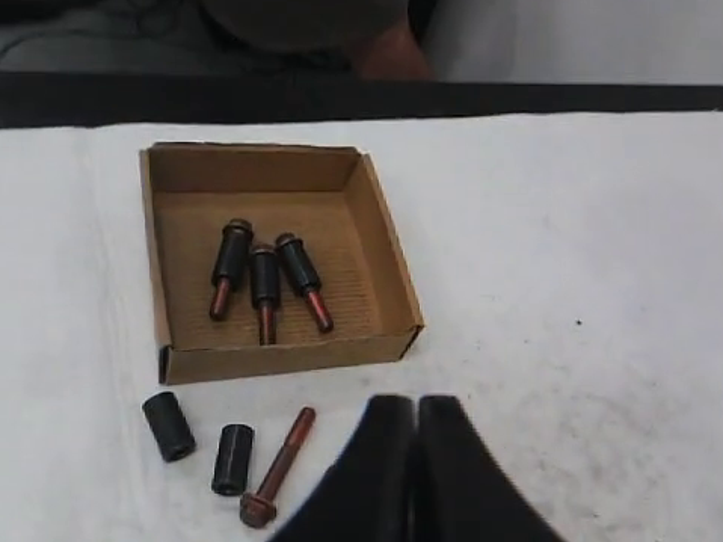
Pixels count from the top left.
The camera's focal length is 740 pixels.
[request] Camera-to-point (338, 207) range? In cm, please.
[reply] 55.6cm
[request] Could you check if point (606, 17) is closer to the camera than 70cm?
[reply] nope
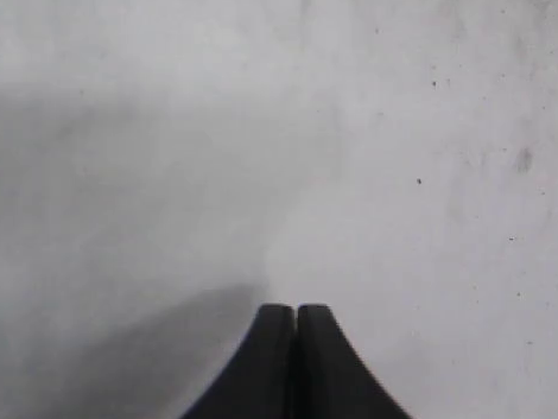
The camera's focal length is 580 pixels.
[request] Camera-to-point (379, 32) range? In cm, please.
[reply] 17.5cm
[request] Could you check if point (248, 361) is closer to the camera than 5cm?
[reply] nope
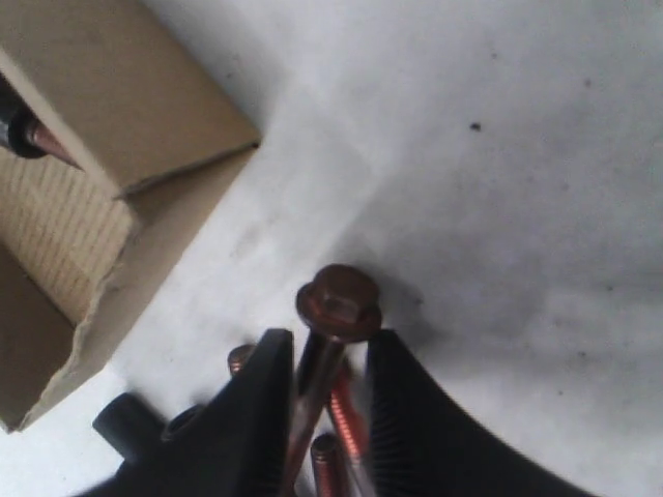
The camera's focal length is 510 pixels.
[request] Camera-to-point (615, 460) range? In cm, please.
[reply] 10.4cm
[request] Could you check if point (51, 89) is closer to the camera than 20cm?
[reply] yep
